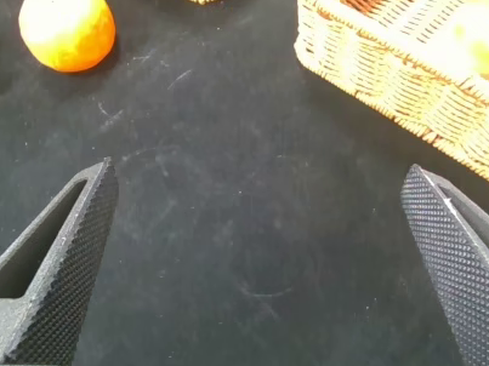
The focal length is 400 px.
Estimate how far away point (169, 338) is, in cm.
24.7
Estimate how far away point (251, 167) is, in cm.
27.8
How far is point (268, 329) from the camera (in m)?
0.239
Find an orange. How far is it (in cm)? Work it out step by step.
Pixel: (67, 19)
Edge pixels: (28, 47), (106, 3)
Size in pixels = sqrt((106 - 28)^2 + (47 - 3)^2) = 90 px
Physical size ≈ 7.2 cm
Distance from the camera = focal length * physical size / size in pixels = 400 * 7.2 / 90 = 32.0 cm
